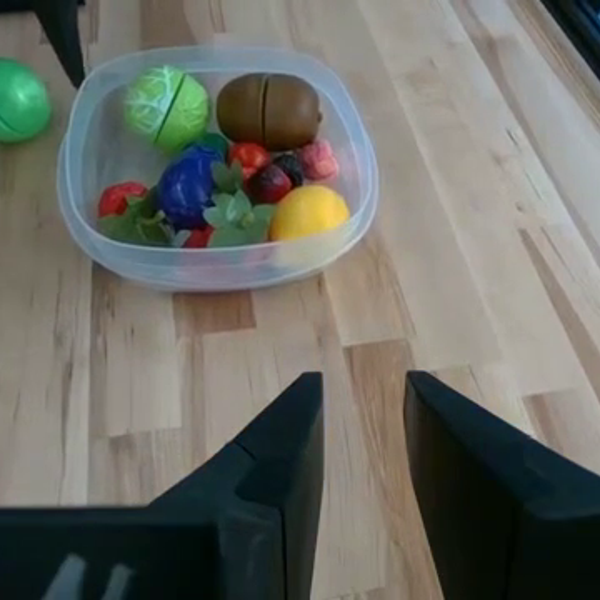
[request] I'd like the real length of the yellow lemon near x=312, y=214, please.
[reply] 4.0 cm
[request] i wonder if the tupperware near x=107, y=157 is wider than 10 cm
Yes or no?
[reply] Yes
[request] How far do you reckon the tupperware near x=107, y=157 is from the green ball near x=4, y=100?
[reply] 6.5 cm
